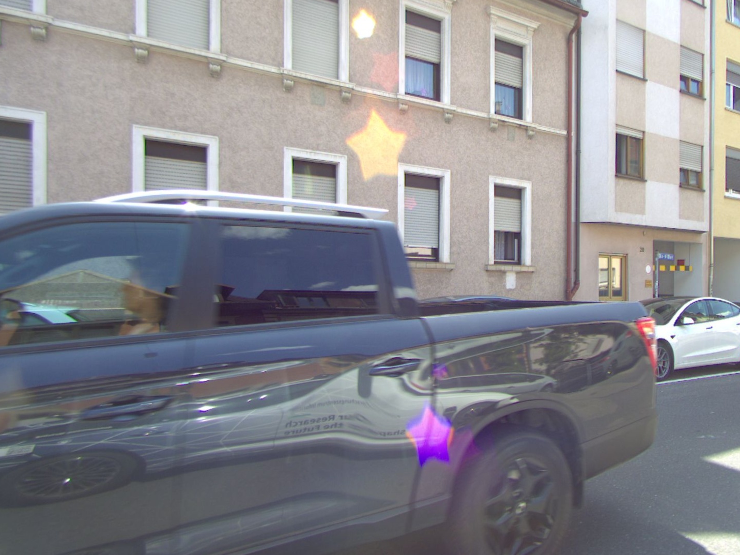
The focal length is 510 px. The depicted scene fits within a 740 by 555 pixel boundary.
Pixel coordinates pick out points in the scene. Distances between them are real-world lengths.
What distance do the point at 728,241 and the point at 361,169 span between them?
1507cm

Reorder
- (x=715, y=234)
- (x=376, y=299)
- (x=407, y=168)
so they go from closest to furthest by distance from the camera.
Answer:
(x=376, y=299), (x=407, y=168), (x=715, y=234)

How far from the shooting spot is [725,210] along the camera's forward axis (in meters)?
15.7

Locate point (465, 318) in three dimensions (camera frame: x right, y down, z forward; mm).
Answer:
(484, 197, 2527)

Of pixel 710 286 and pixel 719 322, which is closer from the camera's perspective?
pixel 719 322

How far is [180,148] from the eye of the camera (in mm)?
9061

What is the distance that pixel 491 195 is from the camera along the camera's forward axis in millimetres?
11771

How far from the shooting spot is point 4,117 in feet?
26.3

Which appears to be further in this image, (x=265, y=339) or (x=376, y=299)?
(x=376, y=299)

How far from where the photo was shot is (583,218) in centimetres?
1267

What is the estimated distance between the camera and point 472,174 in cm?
1137

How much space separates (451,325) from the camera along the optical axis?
8.21 ft

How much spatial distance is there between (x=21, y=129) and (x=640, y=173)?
13.4 meters

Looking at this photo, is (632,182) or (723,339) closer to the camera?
(723,339)

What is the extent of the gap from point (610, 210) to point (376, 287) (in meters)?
10.8

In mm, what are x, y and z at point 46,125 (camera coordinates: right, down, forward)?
(-4779, -2167, 8164)

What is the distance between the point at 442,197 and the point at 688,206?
27.2 feet

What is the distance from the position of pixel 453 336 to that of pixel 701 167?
51.4 feet

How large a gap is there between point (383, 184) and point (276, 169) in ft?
7.19

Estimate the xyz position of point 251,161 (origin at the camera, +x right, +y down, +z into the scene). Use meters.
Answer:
(-2.08, -1.99, 9.38)

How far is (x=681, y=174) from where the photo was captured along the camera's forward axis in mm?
14184

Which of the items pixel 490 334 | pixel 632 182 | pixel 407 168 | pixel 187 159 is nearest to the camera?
pixel 490 334

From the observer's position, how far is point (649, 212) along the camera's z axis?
13322 millimetres
